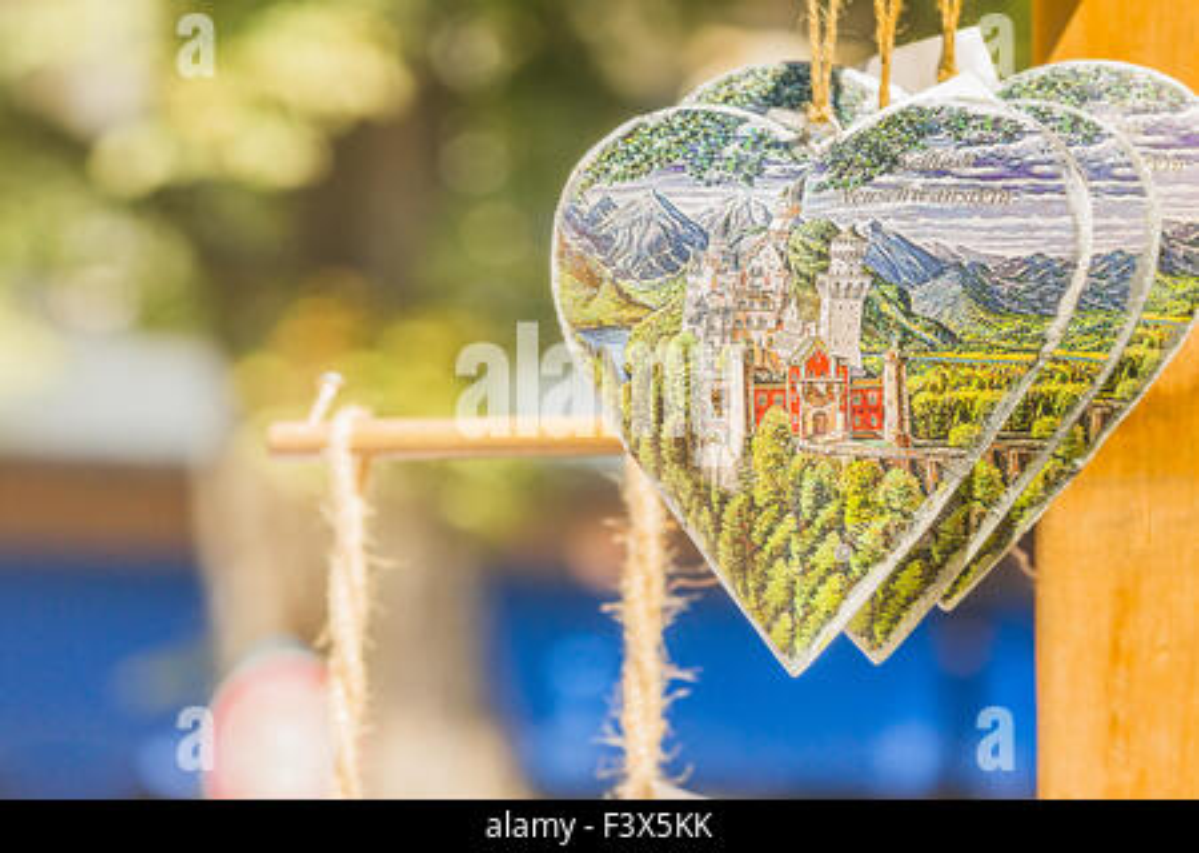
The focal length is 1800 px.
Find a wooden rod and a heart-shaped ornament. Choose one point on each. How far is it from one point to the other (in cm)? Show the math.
Wooden rod: at (454, 438), depth ≈ 40.4 cm
Heart-shaped ornament: at (816, 329), depth ≈ 32.1 cm
Gap in the image plane ≈ 7.4 cm
Depth gap = 40.4 − 32.1 = 8.3 cm
Straight-line distance = √(gap in the image plane² + depth gap²) = √(7.4² + 8.3²) = 11.1 cm
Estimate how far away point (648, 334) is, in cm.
33.9
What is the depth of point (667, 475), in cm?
34.6
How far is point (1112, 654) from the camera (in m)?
0.400
